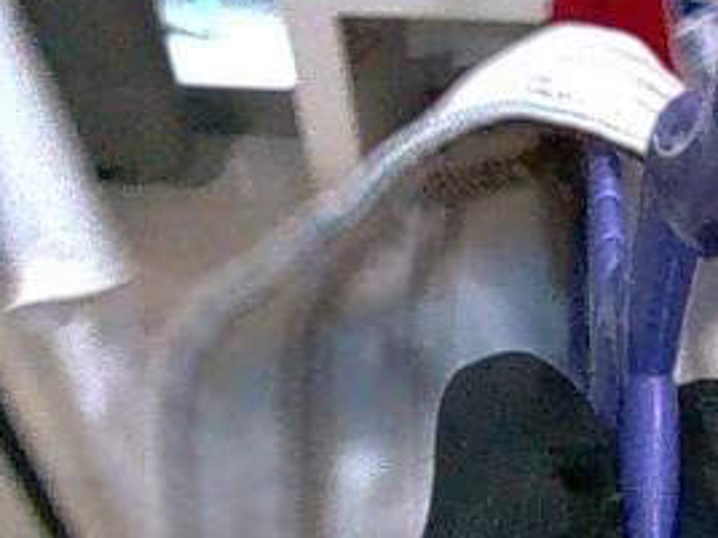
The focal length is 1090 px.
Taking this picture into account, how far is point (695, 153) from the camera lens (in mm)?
60

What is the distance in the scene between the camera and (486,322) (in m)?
0.127

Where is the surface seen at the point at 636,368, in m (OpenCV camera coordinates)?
(0.021, 0.008, 0.080)

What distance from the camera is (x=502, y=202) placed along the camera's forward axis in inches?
4.77

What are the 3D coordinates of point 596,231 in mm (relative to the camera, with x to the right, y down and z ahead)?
(23, -4, 103)

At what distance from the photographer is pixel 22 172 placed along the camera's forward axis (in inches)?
15.98

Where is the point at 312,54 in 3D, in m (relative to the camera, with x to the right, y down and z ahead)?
(-0.043, -0.212, 1.095)

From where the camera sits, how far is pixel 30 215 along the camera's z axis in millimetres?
411

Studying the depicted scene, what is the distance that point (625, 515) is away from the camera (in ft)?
0.235

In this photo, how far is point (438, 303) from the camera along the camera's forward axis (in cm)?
12.9

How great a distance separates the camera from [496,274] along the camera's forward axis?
4.93 inches

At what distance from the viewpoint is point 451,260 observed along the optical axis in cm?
12.6
